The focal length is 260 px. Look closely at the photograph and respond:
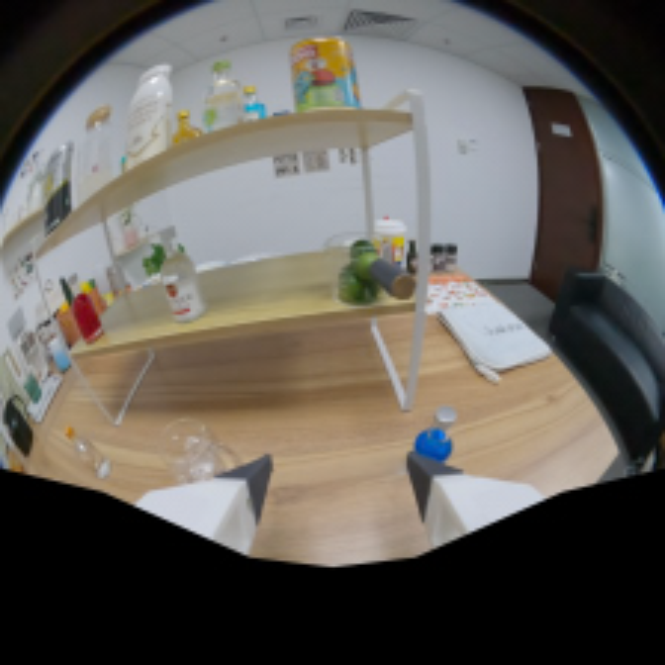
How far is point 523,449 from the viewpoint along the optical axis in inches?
9.21

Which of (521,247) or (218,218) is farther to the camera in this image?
(521,247)

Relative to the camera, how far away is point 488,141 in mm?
1479

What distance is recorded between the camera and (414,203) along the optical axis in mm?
1845

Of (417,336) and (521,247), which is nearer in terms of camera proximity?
(417,336)

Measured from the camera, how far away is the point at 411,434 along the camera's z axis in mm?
289

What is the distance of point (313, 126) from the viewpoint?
150 millimetres

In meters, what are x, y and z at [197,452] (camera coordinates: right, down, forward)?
(-0.153, 0.134, 0.242)

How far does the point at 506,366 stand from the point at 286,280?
35.0cm

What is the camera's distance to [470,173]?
1.69m

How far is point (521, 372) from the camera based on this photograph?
34.3 centimetres

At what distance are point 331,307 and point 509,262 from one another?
280.5 centimetres

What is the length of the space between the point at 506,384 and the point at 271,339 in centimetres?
41.8

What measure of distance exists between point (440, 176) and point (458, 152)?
31.8 centimetres

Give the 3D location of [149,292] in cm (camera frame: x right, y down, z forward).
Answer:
(-30.3, -7.0, 34.8)

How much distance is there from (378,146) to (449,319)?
1.79 m

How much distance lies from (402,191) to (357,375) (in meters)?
1.91

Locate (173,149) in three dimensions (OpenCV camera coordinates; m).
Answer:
(-0.123, -0.143, 0.130)

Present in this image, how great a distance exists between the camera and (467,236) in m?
2.02

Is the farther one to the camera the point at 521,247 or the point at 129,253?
the point at 521,247

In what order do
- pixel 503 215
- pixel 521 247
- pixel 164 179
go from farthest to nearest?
pixel 521 247 → pixel 503 215 → pixel 164 179

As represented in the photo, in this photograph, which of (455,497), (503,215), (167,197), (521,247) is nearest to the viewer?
(455,497)

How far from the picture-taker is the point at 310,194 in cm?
175.4
